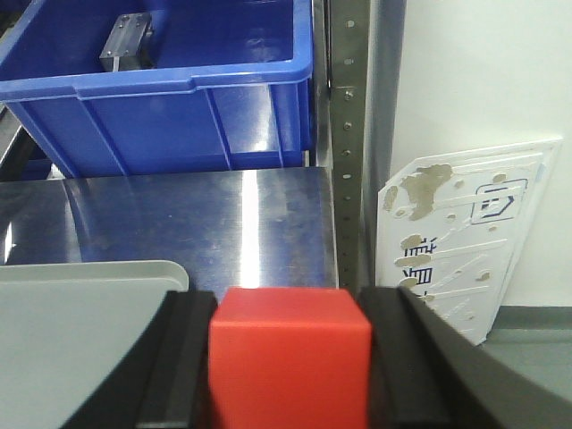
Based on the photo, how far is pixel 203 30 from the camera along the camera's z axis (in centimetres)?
79.9

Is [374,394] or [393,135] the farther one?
[393,135]

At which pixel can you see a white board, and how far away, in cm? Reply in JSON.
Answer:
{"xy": [466, 233], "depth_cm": 90.0}

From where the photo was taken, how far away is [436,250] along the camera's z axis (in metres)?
0.92

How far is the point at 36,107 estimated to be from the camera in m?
0.49

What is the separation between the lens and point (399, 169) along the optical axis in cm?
81.5

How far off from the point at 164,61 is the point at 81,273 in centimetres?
43.4

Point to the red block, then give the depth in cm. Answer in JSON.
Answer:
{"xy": [291, 357], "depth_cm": 8.9}

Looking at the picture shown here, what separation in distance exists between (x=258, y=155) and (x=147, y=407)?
479 mm

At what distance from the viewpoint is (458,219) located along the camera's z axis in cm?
87.0

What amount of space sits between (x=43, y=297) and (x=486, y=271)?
2.887ft

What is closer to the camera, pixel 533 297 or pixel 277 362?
pixel 277 362

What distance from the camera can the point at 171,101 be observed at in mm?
479

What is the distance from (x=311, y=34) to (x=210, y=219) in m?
0.23

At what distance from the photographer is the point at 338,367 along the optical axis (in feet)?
0.30

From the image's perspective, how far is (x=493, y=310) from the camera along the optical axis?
109.6cm

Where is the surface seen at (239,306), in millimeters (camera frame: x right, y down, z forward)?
(-10, 24, 98)

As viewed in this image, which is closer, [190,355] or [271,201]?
[190,355]

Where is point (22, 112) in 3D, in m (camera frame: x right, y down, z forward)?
(-0.287, -0.095, 0.491)
